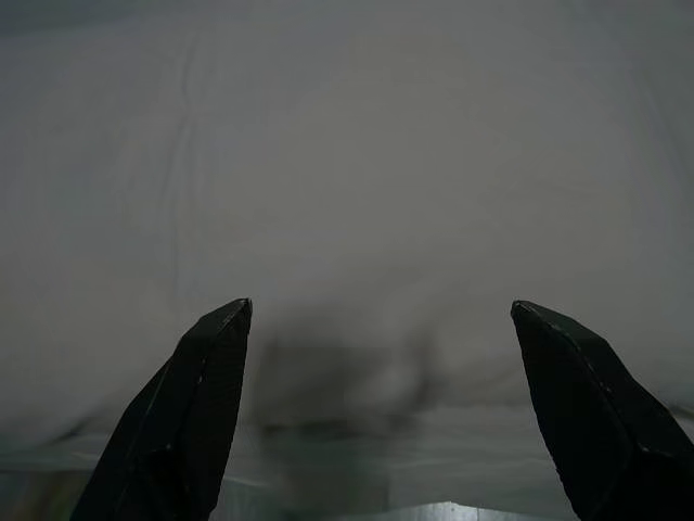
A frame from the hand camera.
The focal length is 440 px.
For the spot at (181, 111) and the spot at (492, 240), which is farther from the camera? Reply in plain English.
The spot at (181, 111), by depth.
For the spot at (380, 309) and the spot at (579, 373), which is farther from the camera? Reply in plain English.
The spot at (380, 309), by depth.
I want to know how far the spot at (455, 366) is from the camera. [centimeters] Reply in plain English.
The spot at (455, 366) sits about 22.5 cm away.
